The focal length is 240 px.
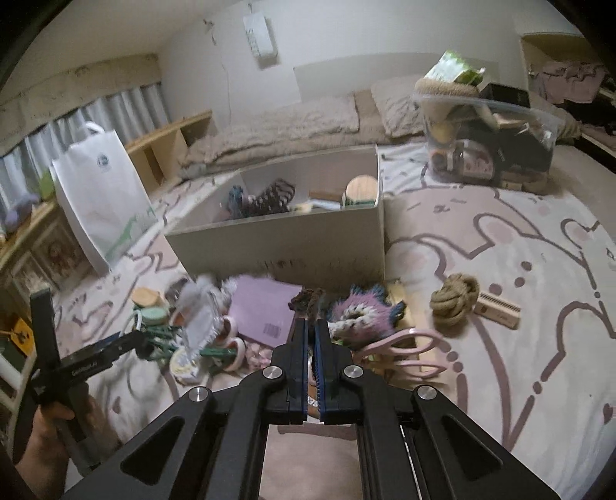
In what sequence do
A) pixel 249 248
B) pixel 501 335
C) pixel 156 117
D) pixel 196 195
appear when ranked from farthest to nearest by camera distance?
1. pixel 156 117
2. pixel 196 195
3. pixel 249 248
4. pixel 501 335

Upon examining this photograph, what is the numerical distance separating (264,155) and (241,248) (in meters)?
0.741

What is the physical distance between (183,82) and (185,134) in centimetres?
37.7

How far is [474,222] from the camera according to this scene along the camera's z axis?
1.105 ft

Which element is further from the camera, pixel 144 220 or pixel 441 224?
pixel 144 220

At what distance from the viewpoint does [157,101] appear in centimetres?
102.8

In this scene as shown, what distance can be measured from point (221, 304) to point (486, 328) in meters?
0.318

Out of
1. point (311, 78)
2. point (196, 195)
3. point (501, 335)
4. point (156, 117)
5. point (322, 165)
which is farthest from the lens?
point (156, 117)

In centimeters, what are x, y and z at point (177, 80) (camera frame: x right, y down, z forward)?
(-86.3, -119.9, 100.9)

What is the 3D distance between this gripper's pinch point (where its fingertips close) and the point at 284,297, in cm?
11.0

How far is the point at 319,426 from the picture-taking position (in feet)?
0.572

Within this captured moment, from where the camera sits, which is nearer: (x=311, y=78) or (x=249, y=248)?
(x=249, y=248)

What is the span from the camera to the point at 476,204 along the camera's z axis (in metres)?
0.378

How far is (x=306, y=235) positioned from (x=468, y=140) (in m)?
0.444

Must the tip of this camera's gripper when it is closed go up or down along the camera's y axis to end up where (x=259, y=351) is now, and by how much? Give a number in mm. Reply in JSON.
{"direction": "down", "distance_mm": 54}

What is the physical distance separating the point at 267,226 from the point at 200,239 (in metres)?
0.110

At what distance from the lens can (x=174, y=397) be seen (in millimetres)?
221

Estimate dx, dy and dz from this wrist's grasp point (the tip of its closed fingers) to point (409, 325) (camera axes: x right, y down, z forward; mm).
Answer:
(95, 22, 81)

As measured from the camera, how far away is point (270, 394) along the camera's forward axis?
0.240ft

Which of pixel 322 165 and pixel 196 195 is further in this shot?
pixel 196 195

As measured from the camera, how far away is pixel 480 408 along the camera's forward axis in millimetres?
139

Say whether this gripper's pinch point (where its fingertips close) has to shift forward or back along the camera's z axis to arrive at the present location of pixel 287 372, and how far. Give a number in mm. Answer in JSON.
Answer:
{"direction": "back", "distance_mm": 44}

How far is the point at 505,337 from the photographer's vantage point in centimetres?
18.0

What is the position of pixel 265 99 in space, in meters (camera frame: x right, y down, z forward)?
(-0.258, -0.949, 1.110)

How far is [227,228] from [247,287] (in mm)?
75

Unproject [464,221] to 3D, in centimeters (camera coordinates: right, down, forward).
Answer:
(26.9, -7.6, 34.8)

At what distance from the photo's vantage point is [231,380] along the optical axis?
0.234 meters
